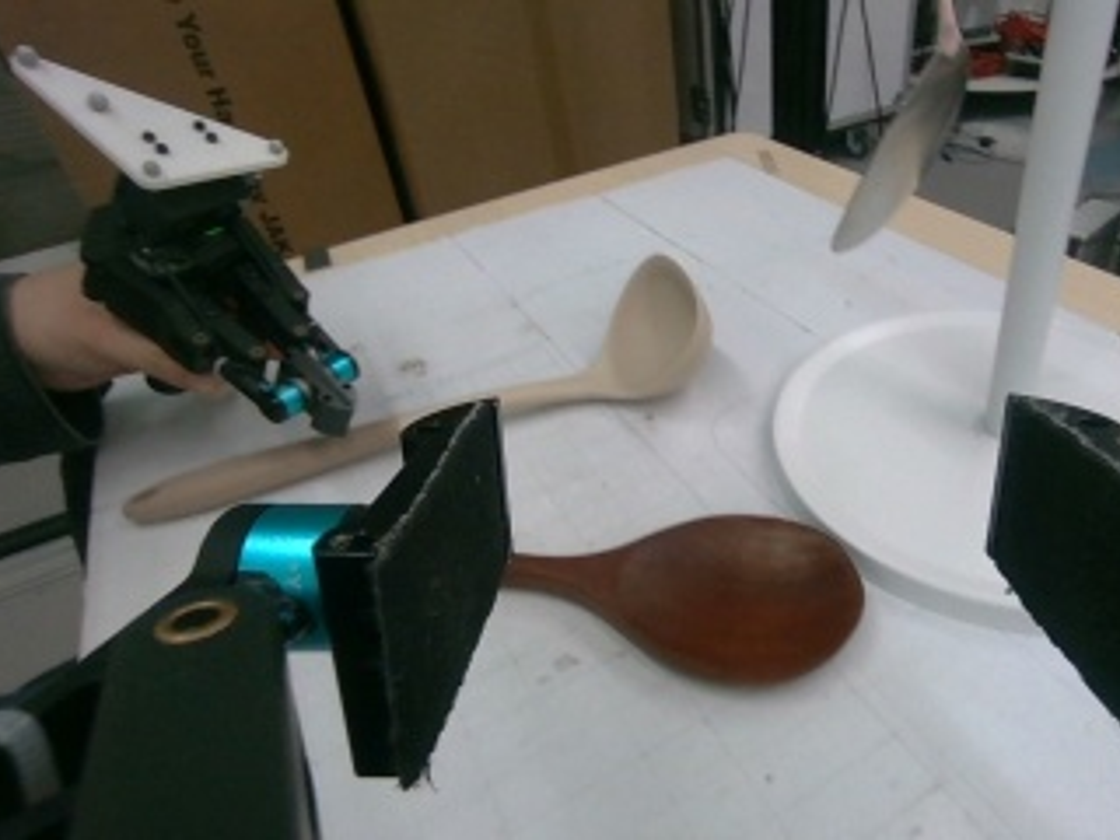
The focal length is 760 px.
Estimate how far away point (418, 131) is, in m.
1.759
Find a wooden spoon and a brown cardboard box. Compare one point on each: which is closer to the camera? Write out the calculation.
Wooden spoon: at (729, 589), depth ≈ 28.5 cm
Brown cardboard box: at (246, 61), depth ≈ 160.1 cm
Compare the depths: 28.5 < 160.1
Closer: wooden spoon
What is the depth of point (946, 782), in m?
0.231
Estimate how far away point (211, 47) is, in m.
1.559
